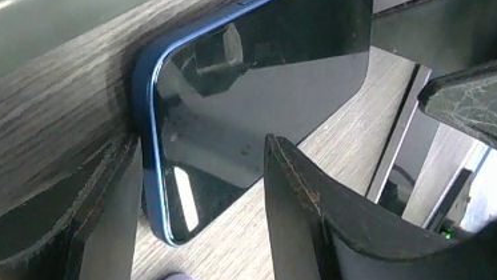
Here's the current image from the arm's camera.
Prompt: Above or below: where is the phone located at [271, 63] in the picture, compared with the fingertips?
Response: above

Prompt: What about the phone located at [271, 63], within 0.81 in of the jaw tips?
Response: no

